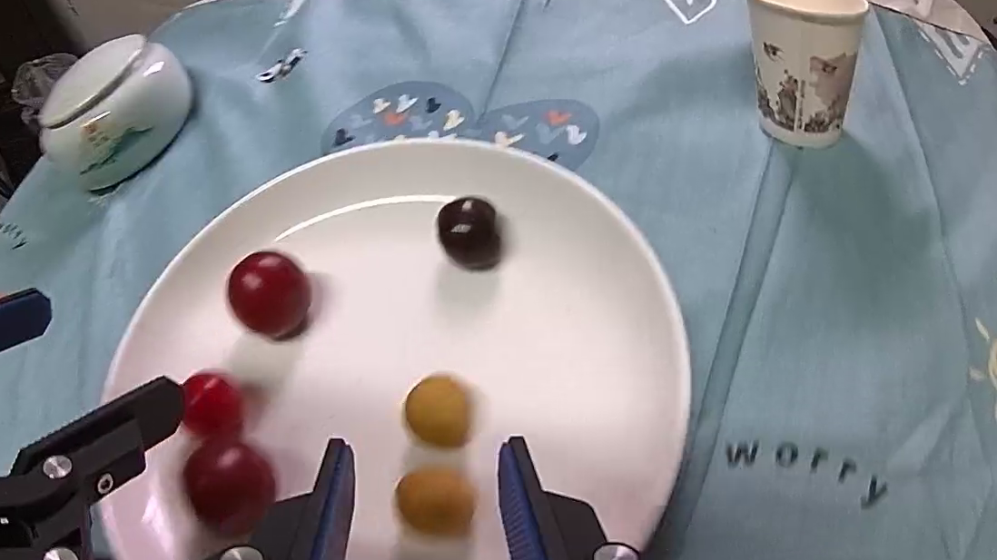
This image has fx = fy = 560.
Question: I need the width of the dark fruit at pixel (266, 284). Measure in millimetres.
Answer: Around 39 millimetres across.

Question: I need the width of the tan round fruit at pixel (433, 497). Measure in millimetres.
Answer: Around 27 millimetres across.

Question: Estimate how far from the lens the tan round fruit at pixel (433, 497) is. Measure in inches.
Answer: It's 7.1 inches away.

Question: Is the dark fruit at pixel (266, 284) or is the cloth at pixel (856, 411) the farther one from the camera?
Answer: Probably the dark fruit.

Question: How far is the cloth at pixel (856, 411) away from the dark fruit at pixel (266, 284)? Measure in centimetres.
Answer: Somewhere around 25.8 centimetres.

